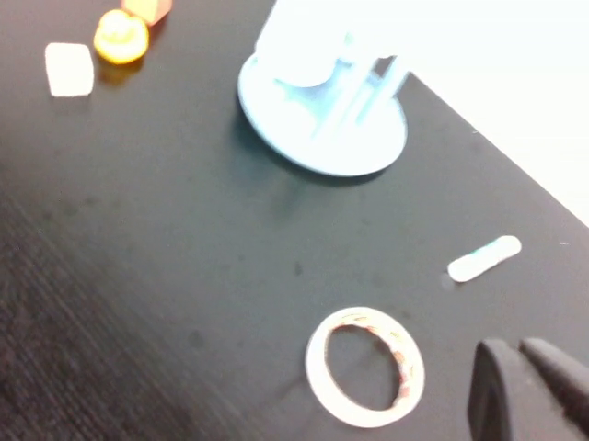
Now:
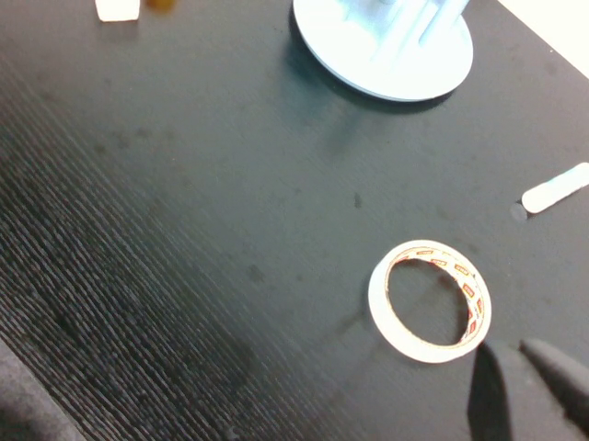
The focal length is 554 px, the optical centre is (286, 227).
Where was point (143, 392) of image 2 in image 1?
out of view
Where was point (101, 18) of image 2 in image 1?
[53, 94]
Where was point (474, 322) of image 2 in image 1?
[407, 386]
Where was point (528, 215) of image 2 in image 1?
[456, 284]
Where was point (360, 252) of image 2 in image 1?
[300, 317]
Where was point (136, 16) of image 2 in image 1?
[88, 93]
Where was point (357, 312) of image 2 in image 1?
[296, 377]
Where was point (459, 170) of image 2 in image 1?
[393, 240]
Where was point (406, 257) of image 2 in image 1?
[343, 323]
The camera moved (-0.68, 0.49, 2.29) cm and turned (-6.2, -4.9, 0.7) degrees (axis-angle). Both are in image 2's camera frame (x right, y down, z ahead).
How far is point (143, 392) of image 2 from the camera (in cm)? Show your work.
Match in image 1: out of view, so can't triangulate
Depth ≈ 35.2 cm
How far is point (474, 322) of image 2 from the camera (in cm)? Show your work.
Match in image 1: (407, 386)
Lens distortion: small
Without the rotation = (407, 386) rotated by (6.2, 4.9, -0.7) degrees = (456, 324)
Parallax in x = 456 - 474 = -18 px
Pixels from centre = 456 - 286 = 170 px
Depth = (focal length × move right - pixels from centre × move ahead) / parallax = (554 × (-0.68) - 170 × 2.29) / (-18) = (-376.72 - 389.3) / (-18) = -766.02 / (-18) = 42.6 cm
